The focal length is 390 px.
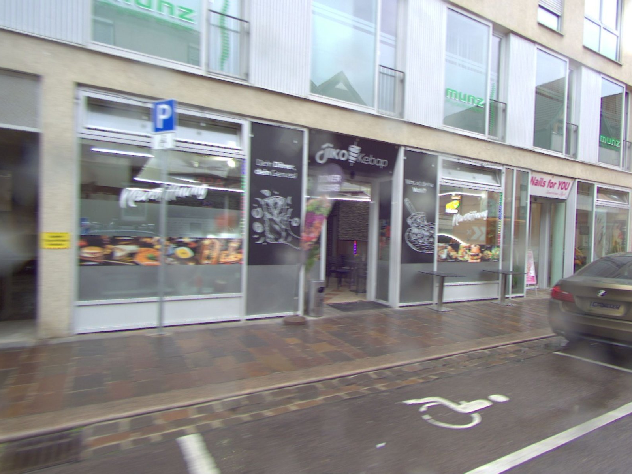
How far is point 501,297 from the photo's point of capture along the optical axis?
8905 mm

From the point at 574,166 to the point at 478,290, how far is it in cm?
502

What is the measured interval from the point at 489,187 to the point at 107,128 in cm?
792

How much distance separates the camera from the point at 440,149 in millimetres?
8337

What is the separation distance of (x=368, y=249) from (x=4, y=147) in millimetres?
9607

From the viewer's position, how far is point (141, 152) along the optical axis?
212 inches

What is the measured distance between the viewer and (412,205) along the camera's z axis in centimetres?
796

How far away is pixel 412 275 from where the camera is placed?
8.09 metres

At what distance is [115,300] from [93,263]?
57 cm

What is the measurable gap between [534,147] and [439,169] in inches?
133

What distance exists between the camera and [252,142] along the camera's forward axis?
251 inches

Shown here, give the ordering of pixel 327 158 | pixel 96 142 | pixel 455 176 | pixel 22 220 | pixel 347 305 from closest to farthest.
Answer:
1. pixel 96 142
2. pixel 327 158
3. pixel 347 305
4. pixel 455 176
5. pixel 22 220

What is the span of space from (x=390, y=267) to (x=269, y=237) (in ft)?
8.93

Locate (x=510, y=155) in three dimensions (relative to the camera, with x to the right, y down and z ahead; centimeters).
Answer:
(481, -194, 941)

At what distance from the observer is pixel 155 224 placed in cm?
571

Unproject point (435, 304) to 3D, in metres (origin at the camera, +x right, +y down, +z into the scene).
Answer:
(2.48, 1.34, 7.93)

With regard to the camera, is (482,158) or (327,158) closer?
(327,158)

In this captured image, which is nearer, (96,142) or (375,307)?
(96,142)

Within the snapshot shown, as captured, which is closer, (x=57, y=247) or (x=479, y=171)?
(x=57, y=247)

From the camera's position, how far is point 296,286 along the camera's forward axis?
21.9 ft

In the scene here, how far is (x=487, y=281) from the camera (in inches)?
362

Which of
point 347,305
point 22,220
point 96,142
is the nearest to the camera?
point 96,142

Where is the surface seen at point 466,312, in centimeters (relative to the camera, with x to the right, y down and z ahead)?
(348, 167, 880)
